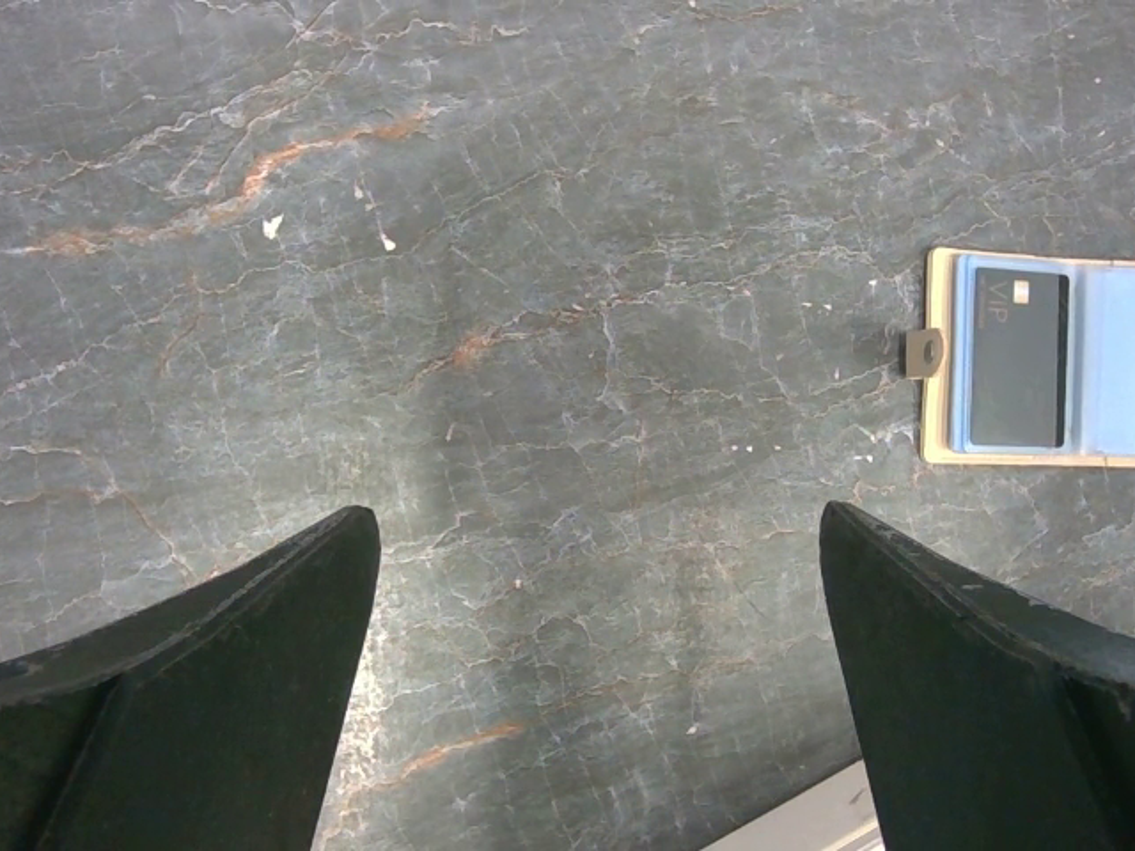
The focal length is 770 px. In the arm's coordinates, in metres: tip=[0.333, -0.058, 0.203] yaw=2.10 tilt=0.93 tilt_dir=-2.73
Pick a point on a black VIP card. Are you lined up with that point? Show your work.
Black VIP card: pixel (1018, 341)
Where the gripper would land, going straight down: (532, 487)
Gap right in the image: about 0.236 m
Gap up in the image: about 0.069 m
Image right, in the arm's axes = (cos(yaw), sin(yaw)) = (cos(2.10), sin(2.10)) = (-0.505, 0.863)
Image up, in the arm's axes = (-sin(yaw), cos(yaw)) = (-0.863, -0.505)
Move = gap right * image right + gap up * image up = 0.236 * (-0.505, 0.863) + 0.069 * (-0.863, -0.505) = (-0.179, 0.169) m
Target = tip + move = (0.333, -0.058) + (-0.179, 0.169) = (0.154, 0.111) m
Length of the move = sqrt((-0.179)^2 + 0.169^2) = 0.246 m
Lined up (within 0.02 m)? 0.246 >= 0.02, so no
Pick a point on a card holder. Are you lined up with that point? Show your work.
Card holder: pixel (1066, 385)
Where the gripper would land, going straight down: (532, 487)
Gap right in the image: about 0.264 m
Gap up in the image: about 0.048 m
Image right, in the arm's axes = (cos(yaw), sin(yaw)) = (cos(2.10), sin(2.10)) = (-0.505, 0.863)
Image up, in the arm's axes = (-sin(yaw), cos(yaw)) = (-0.863, -0.505)
Move = gap right * image right + gap up * image up = 0.264 * (-0.505, 0.863) + 0.048 * (-0.863, -0.505) = (-0.175, 0.204) m
Target = tip + move = (0.333, -0.058) + (-0.175, 0.204) = (0.158, 0.146) m
Length of the move = sqrt((-0.175)^2 + 0.204^2) = 0.269 m
Lined up (within 0.02 m)? 0.269 >= 0.02, so no
